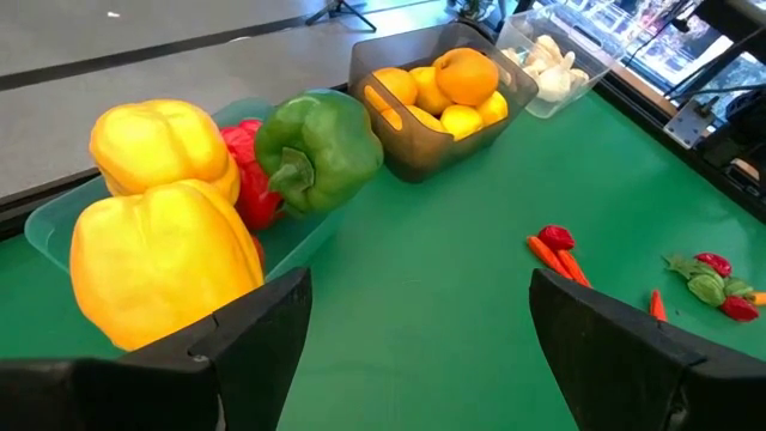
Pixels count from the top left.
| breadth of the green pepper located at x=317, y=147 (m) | 0.074 |
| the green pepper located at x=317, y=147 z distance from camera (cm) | 22.9 |
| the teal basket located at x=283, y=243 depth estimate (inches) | 12.7 |
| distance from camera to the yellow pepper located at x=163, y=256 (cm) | 16.2 |
